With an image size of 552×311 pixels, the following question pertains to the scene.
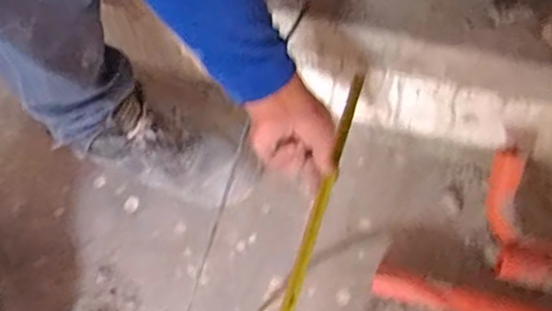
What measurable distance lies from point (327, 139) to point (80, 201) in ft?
1.309

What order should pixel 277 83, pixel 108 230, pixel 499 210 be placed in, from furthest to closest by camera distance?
pixel 108 230 → pixel 499 210 → pixel 277 83

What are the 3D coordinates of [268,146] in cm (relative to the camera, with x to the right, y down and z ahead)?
(-0.8, -1.0, 61.2)

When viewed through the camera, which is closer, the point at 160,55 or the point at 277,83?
the point at 277,83

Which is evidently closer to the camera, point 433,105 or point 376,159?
point 433,105

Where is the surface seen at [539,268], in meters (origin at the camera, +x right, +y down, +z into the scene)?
(0.326, 0.140, 0.706)

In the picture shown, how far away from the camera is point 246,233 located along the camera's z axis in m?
0.779

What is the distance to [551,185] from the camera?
77.6 cm

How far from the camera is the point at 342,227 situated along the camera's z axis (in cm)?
76.7

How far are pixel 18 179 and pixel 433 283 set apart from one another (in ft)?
1.983

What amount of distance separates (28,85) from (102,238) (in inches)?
9.34

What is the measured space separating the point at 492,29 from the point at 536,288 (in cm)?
32.0

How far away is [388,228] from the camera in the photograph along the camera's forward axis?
2.516 ft

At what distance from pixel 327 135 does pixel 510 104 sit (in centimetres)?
24.9

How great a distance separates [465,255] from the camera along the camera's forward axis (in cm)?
74.1

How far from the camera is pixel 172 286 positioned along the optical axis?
752mm

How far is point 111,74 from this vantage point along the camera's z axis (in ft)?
2.328

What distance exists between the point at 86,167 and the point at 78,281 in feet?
0.526

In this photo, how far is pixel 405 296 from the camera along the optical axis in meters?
0.714

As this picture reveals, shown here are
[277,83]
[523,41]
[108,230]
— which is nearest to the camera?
[277,83]

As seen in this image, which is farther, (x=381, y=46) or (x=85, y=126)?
(x=85, y=126)

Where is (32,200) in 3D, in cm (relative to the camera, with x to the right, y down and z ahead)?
(-35.0, 6.5, 82.8)

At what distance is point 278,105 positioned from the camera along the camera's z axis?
1.872 ft
